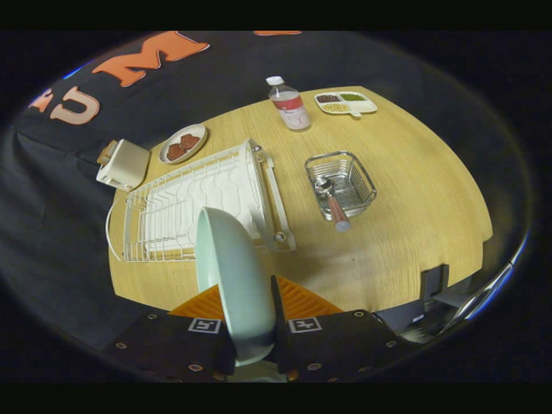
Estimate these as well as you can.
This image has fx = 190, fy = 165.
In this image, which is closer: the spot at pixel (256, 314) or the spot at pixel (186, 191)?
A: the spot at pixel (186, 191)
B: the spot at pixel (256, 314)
B: the spot at pixel (256, 314)
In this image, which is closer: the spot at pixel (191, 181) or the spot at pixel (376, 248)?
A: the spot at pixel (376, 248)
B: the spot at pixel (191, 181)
A: the spot at pixel (376, 248)
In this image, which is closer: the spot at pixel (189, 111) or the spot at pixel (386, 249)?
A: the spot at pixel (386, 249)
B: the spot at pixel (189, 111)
A: the spot at pixel (386, 249)
